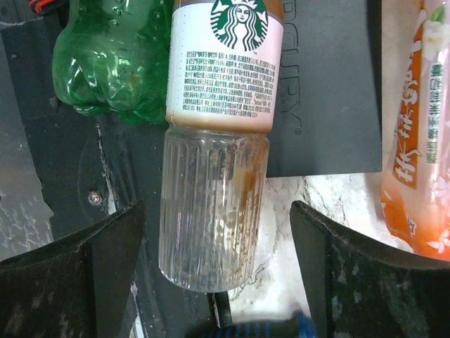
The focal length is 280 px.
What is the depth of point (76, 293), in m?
0.08
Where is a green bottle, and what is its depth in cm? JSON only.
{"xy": [111, 52], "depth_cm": 12.4}
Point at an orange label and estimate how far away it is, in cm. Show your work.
Pixel: (406, 132)
Edge pixels: (405, 185), (414, 36)
Size in pixels = √((414 - 405)² + (185 - 36)²) = 149 px
Actual size ≈ 6.9 cm
Distance = focal length × actual size / size in pixels = 280 × 6.9 / 149 = 13.0 cm
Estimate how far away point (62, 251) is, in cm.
8.3
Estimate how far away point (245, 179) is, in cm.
12.3
